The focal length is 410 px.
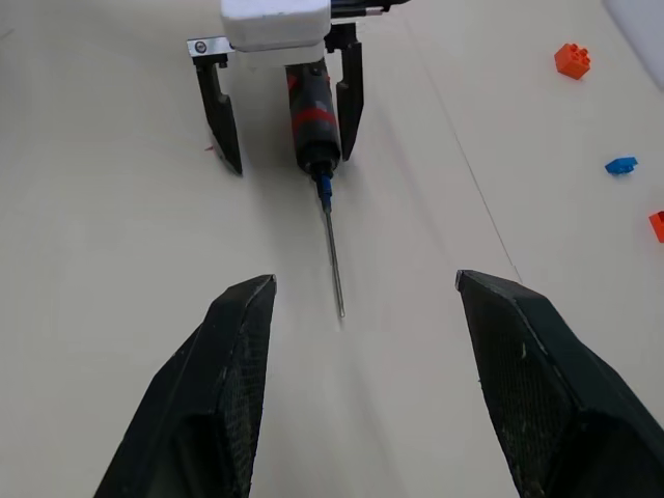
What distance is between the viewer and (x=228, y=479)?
64 millimetres

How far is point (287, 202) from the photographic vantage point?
29.5 centimetres

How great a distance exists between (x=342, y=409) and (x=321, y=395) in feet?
0.051

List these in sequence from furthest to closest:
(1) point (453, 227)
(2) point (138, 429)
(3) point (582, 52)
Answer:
(3) point (582, 52) → (1) point (453, 227) → (2) point (138, 429)

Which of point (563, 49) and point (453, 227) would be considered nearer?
point (453, 227)

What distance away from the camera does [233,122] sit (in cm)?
27.5

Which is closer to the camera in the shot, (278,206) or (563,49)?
(278,206)

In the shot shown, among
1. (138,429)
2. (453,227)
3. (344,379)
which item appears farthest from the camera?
(453,227)

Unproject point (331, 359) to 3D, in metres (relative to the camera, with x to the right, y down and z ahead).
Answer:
(0.002, 0.069, 0.257)

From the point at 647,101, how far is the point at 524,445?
644 millimetres

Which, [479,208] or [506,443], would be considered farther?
[479,208]

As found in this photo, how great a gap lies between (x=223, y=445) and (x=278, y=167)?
0.852 feet

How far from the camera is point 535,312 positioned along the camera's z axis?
72 mm

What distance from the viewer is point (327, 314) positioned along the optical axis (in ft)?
0.884

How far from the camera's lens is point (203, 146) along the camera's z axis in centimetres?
28.9

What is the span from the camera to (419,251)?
31.5cm

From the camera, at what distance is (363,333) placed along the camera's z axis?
272 mm

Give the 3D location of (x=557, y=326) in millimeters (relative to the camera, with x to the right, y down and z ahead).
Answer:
(39, 13, 69)

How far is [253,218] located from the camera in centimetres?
28.1

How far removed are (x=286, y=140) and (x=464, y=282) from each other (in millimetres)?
246

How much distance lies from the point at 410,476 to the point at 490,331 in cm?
19.7

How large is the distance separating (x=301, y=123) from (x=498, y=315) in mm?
227

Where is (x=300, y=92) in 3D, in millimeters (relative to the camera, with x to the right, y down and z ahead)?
(-19, -108, 282)
